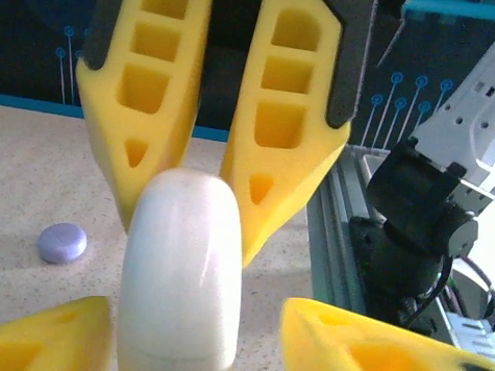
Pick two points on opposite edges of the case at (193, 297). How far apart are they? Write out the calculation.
Actual span ≈ 1.9 cm
Edge pixels: (121, 289), (239, 302)
Span in pixels = √((239 - 121)² + (302 - 289)²) = 119 px
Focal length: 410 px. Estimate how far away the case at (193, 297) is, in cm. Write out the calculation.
Depth = focal length · actual span / span in pixels = 410 · 1.9 / 119 = 6.5 cm
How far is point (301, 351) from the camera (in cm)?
7.7
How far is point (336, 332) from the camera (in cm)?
7.1
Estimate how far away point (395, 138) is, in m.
0.666
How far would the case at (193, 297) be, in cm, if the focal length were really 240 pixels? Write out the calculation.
Depth = focal length · actual span / span in pixels = 240 · 1.9 / 119 = 3.8 cm
